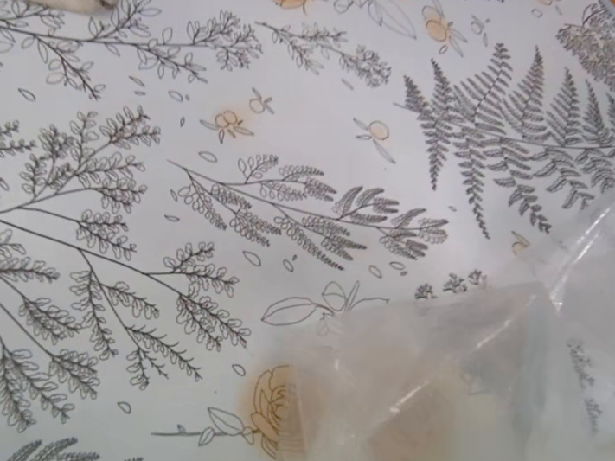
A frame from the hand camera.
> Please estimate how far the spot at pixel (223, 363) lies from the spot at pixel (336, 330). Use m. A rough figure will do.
0.04
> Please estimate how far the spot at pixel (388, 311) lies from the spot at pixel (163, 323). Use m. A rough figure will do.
0.08
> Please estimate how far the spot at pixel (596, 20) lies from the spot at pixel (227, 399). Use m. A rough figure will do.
0.29
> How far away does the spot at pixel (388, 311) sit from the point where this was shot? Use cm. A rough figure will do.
21
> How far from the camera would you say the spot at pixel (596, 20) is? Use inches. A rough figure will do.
14
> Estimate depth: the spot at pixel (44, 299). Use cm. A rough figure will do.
16
